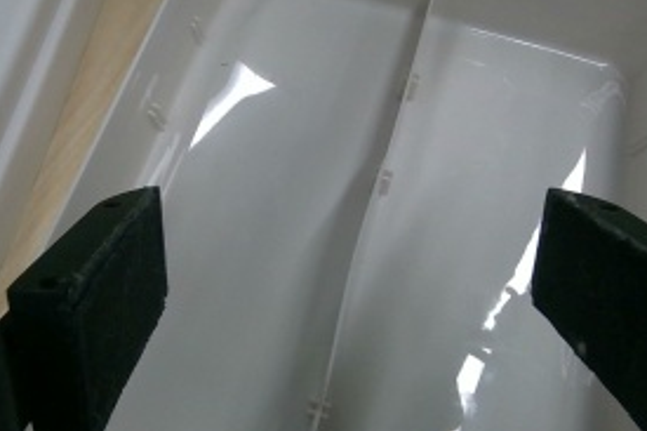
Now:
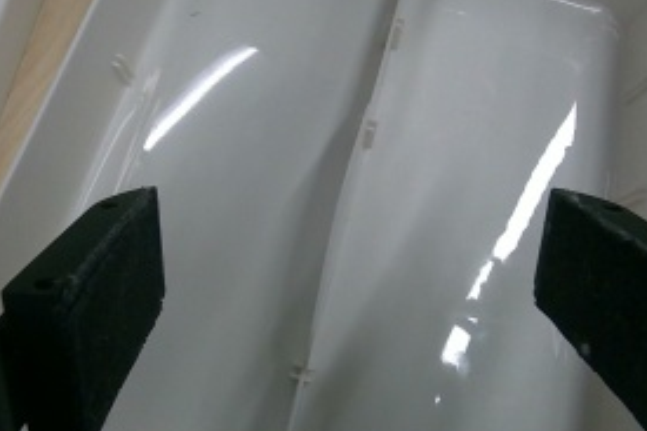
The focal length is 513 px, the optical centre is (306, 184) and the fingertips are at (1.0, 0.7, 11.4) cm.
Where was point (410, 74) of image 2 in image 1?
[426, 122]
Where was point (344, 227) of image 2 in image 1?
[362, 265]
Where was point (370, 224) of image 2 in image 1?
[387, 267]
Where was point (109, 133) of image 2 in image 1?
[143, 175]
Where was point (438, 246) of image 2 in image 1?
[453, 280]
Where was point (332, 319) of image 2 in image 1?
[349, 353]
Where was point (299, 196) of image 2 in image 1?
[320, 237]
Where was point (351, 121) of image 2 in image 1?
[369, 167]
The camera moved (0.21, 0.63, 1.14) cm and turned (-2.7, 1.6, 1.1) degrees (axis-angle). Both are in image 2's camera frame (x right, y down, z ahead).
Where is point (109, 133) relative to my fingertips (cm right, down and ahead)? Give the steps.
Same point in image 1: (143, 175)
Lens distortion: small
With the camera's turn undone = (143, 175) rotated by (2.7, -1.6, -1.1) degrees = (126, 154)
Parallax in y = 154 − 133 = 21 px
Pixels from centre = 154 − 184 = -30 px
Depth = (focal length × move down − pixels from centre × move ahead) / parallax = (513 × 0.63 − (-30) × 1.14) / 21 = (323.19 − (-34.2)) / 21 = 357.39 / 21 = 17.0 cm
Right of the camera = (x − centre x) × depth / focal length = (109 − 306) × 17.0 / 513 = -6.5 cm
Down from the camera = (y − centre y) × depth / focal length = (133 − 184) × 17.0 / 513 = -1.7 cm
Offset = (right, down, depth) − fingertips = (-6.5, -1.7, 17.0) − (1.0, 0.7, 11.4) = (-7.5, -2.4, 5.6) cm
Between the fingers? no
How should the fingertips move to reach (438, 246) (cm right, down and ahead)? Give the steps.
Same point in image 1: (453, 280)
Lens distortion: small
With the camera's turn undone = (453, 280) rotated by (2.7, -1.6, -1.1) degrees = (438, 252)
Parallax in y = 252 − 246 = 6 px, too small to triangulate
Estimated depth ≈ 16.2 cm
Right of the camera = (x − centre x) × depth / focal length = (438 − 306) × 16.2 / 513 = 4.2 cm
Down from the camera = (y − centre y) × depth / focal length = (246 − 184) × 16.2 / 513 = 2.0 cm
Offset = (right, down, depth) − fingertips = (4.2, 2.0, 16.2) − (1.0, 0.7, 11.4) = (3.2, 1.3, 4.8) cm
Between the fingers? no
